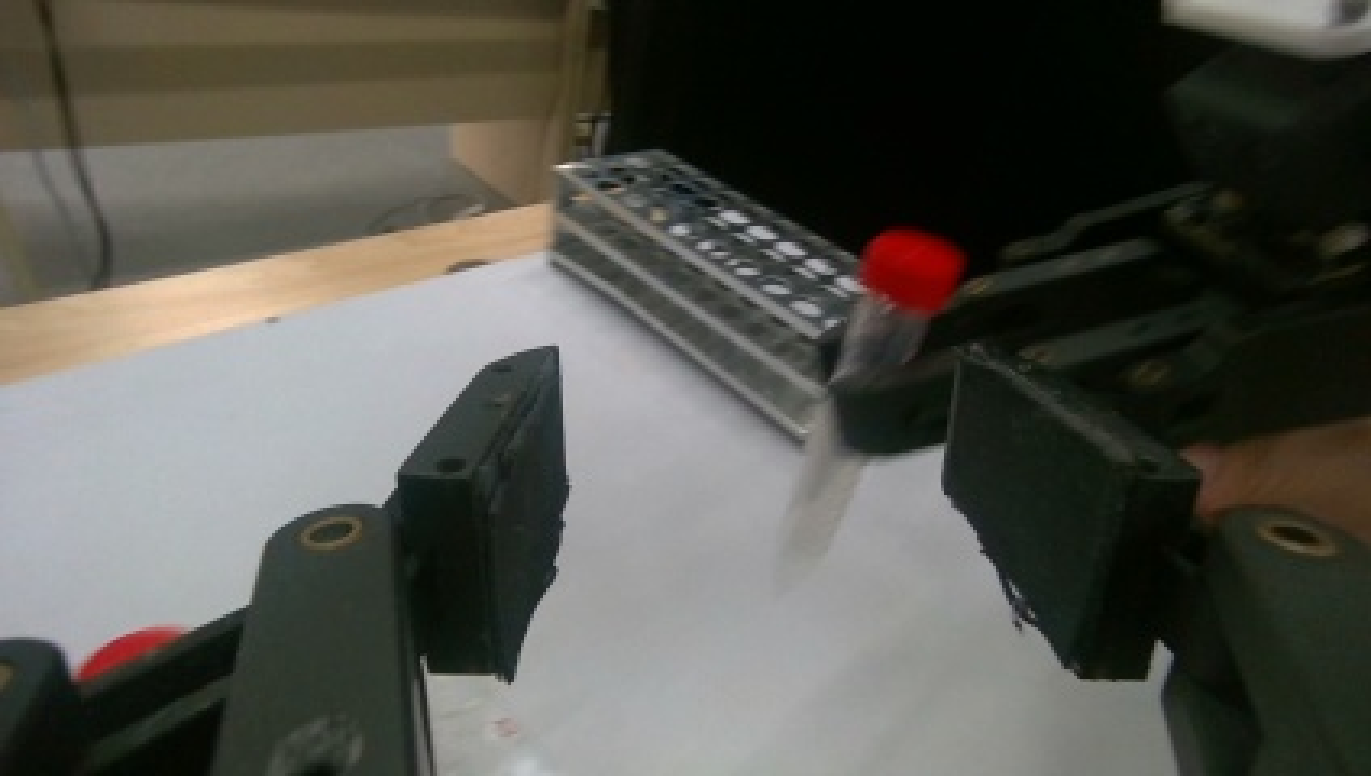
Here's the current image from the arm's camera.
Tell me how wide the red cap at x=910, y=260 is. (in centimeters) A rough figure will do. Answer: About 2cm.
